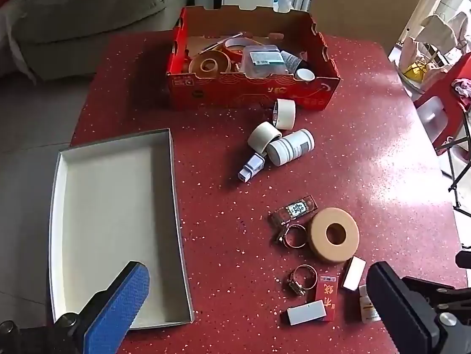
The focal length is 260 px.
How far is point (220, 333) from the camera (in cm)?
27.8
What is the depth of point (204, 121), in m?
0.395
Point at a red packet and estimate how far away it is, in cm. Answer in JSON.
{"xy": [327, 284], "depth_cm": 31.3}
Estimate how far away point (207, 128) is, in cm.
39.0
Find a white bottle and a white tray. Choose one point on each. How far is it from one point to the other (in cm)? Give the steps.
White bottle: pixel (299, 143), depth: about 35.2 cm
White tray: pixel (114, 196), depth: about 32.5 cm
Offset in the image plane: about 26.9 cm
Depth offset = 35.2 - 32.5 = 2.7 cm
Straight-line distance = sqrt(offset in the image plane^2 + depth offset^2) = sqrt(26.9^2 + 2.7^2) = 27.0 cm
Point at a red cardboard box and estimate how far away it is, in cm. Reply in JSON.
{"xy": [201, 26], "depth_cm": 44.0}
